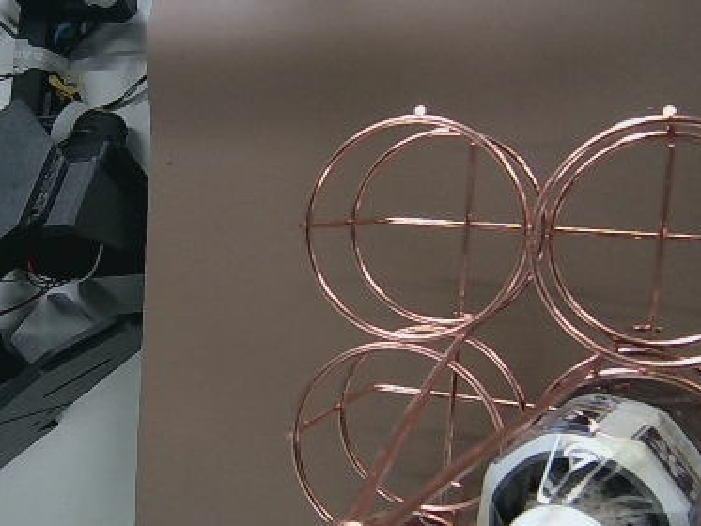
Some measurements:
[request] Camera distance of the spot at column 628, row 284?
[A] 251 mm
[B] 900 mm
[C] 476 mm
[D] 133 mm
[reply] C
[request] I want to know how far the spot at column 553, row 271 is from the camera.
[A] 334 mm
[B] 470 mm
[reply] B
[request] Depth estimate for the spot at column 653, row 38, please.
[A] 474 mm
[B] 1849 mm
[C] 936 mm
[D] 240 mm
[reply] A
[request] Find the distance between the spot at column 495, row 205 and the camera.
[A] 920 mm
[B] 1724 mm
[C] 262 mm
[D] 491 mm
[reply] D
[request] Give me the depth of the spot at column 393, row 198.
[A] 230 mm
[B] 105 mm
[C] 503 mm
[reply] C
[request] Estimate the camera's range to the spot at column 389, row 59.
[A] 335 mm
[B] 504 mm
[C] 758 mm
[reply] B
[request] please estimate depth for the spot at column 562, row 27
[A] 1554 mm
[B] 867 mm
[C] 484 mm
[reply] C
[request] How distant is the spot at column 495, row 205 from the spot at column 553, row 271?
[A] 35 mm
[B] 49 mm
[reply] B
